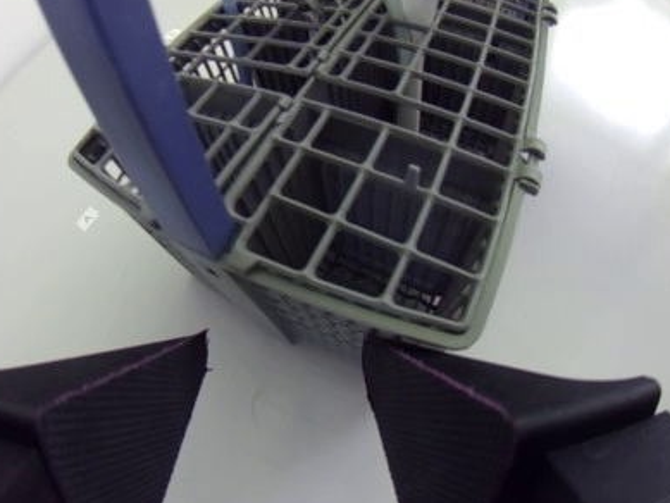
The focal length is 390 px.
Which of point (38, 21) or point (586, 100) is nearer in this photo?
point (586, 100)

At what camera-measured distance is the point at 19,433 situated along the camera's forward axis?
0.036m

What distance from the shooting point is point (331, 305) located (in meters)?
0.086

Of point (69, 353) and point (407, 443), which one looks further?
point (69, 353)

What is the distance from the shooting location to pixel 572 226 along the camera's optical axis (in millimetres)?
222

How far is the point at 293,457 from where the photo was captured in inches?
7.06

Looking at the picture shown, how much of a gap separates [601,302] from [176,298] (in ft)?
0.859

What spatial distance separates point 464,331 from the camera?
0.084 meters

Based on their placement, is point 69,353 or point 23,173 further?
point 23,173

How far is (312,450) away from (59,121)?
38.0 centimetres

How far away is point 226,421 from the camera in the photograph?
189 mm

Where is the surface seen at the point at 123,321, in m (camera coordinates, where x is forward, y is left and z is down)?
(0.216, 0.132, 0.045)

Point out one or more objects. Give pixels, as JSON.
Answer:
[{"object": "basket", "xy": [393, 166]}]

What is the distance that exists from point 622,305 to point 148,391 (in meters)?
0.254

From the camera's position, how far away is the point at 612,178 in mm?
235

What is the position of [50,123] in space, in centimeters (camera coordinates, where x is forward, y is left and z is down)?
(31.1, 29.2, -13.4)

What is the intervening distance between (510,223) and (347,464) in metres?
0.144

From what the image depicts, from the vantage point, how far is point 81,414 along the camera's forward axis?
48mm
